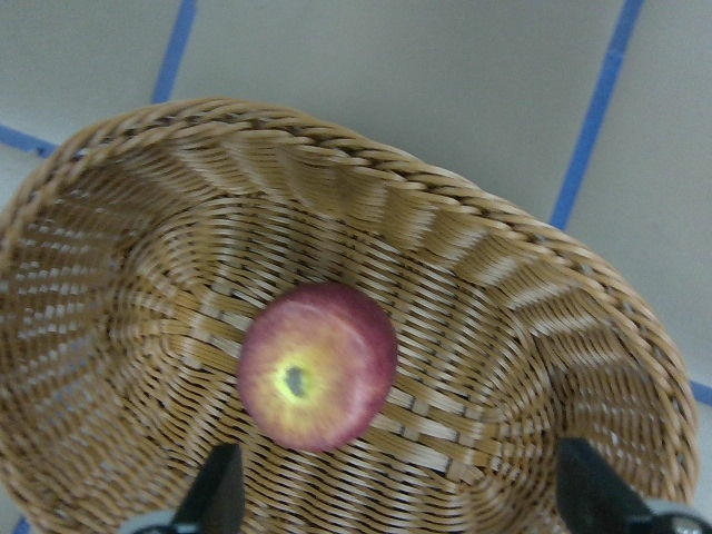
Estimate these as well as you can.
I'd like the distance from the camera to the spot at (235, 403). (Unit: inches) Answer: Approx. 11.5 inches.
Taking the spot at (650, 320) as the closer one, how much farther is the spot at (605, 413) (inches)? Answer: Approx. 1.4 inches.
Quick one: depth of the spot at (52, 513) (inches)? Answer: Approx. 9.7 inches.
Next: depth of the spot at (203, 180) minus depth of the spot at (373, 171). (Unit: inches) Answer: Approx. 1.8 inches.
